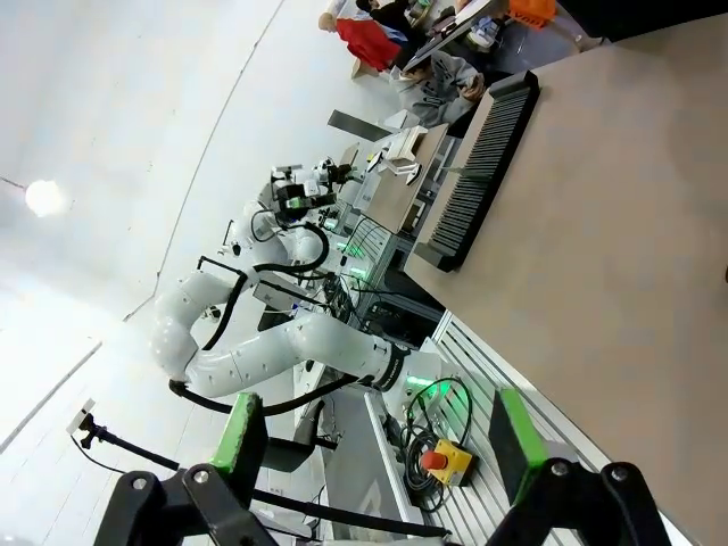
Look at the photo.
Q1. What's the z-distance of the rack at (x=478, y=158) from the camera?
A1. 90cm

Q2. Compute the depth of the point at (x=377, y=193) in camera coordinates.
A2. 266cm

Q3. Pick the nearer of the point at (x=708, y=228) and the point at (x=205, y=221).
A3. The point at (x=708, y=228)

